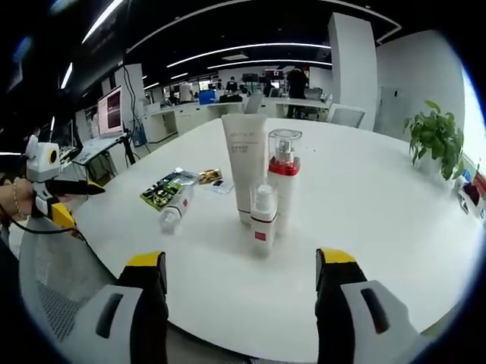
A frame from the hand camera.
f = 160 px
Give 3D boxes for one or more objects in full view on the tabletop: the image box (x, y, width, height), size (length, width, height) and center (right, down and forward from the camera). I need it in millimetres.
- small white spray bottle: [251, 179, 27, 77], [30, 27, 120], [26, 61, 202] mm

